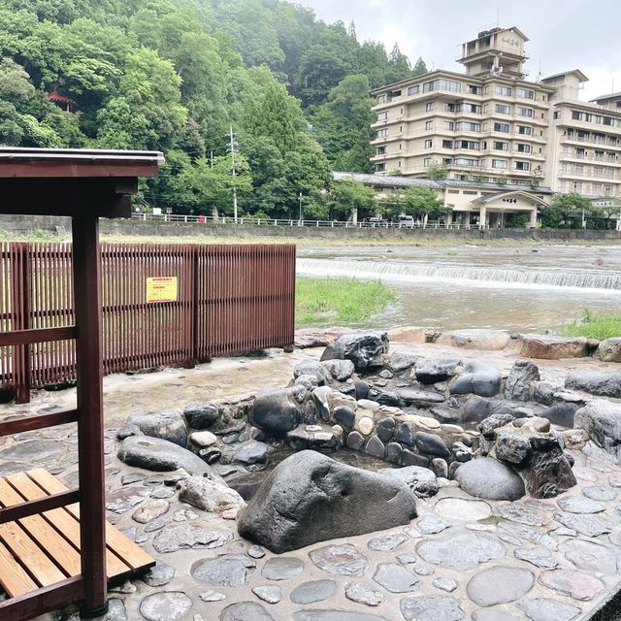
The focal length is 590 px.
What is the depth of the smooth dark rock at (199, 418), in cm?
646.5
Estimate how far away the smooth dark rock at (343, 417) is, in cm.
691.8
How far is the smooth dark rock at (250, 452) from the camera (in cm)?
631.6
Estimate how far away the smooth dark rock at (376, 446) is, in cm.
666.0
